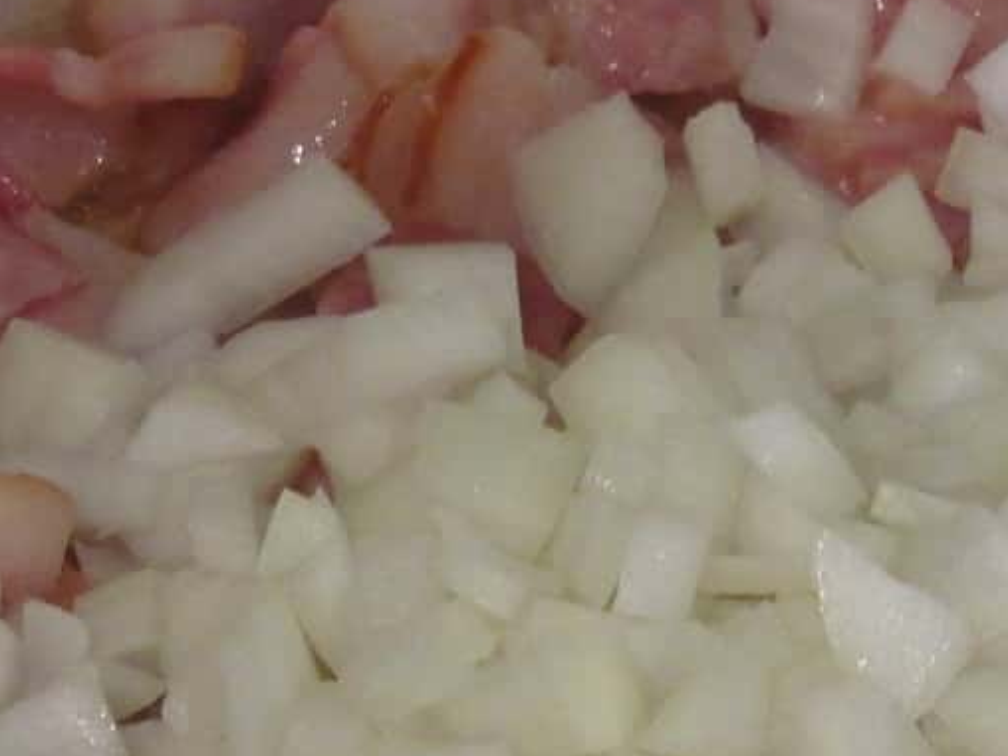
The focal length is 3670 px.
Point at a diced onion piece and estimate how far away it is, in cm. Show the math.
Pixel: (245, 258)
Opposite edges: (108, 334), (362, 195)
Span in pixels = sqrt((362 - 108)**2 + (334 - 195)**2) = 290 px
Real span ~ 2.5 cm
Distance = focal length * real span / span in pixels = 3670 * 2.5 / 290 = 31.6 cm
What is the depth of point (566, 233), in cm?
32.2
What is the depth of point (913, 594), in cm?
28.6
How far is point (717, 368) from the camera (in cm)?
30.8
